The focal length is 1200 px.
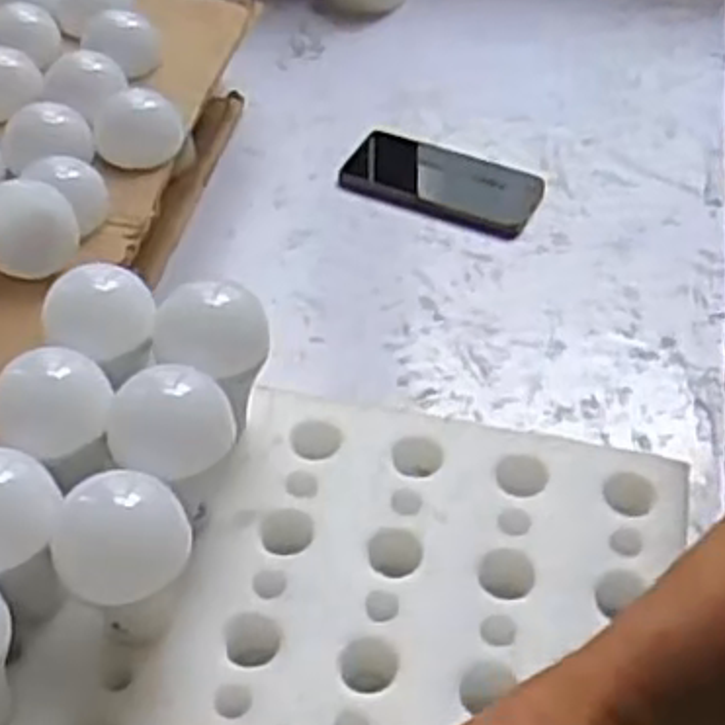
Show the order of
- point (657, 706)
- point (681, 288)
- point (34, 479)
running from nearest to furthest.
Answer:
point (657, 706) → point (34, 479) → point (681, 288)

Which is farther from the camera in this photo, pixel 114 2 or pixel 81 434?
pixel 114 2

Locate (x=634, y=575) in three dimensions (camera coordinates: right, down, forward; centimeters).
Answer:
(14.5, 11.4, 65.8)

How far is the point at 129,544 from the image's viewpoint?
0.57 metres

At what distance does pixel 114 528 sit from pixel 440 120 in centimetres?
63.1

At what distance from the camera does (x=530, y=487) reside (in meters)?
0.70

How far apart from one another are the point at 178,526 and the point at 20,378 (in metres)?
0.13

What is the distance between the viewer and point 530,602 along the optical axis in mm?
647

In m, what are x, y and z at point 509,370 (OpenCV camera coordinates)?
(0.106, 0.005, 0.878)

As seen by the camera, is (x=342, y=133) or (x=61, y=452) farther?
(x=342, y=133)

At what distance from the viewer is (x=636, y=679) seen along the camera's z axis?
15.96 inches

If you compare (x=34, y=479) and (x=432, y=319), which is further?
(x=432, y=319)

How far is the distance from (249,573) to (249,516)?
42 mm

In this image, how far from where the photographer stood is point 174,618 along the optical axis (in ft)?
2.07

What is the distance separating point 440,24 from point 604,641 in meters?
0.92

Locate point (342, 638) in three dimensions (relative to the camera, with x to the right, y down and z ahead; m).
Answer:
(-0.011, 0.143, 0.629)

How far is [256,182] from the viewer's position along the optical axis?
3.398 ft

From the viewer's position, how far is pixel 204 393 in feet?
2.07

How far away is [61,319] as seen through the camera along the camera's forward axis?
0.68 m

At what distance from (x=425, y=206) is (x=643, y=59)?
0.32 m

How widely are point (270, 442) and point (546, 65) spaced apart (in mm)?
604

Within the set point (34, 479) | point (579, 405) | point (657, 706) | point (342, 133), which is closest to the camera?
point (657, 706)

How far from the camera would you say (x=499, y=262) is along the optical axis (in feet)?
3.18
